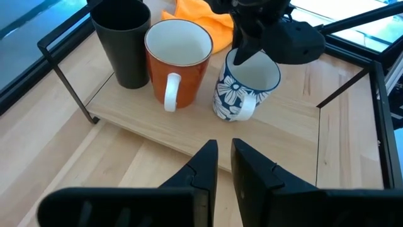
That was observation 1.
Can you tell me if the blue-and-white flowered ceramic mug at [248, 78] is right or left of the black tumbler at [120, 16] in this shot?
right
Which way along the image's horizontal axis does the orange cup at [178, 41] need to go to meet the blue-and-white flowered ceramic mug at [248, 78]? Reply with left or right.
right
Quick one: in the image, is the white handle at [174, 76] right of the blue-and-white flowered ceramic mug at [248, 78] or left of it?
left
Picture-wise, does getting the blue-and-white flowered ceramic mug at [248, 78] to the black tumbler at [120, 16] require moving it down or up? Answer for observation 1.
up
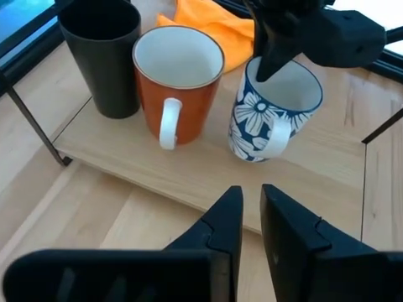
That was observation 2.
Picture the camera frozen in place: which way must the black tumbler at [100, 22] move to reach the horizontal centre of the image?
right
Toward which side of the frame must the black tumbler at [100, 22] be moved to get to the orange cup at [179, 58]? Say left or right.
right
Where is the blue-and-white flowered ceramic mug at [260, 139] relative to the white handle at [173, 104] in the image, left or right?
right
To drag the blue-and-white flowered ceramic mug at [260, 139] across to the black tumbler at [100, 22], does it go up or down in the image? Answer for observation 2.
up
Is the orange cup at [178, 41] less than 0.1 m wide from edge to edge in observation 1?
yes
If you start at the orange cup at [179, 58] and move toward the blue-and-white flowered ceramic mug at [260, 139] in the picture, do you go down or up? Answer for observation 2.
down
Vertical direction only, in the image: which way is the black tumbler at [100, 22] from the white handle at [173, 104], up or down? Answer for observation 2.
up
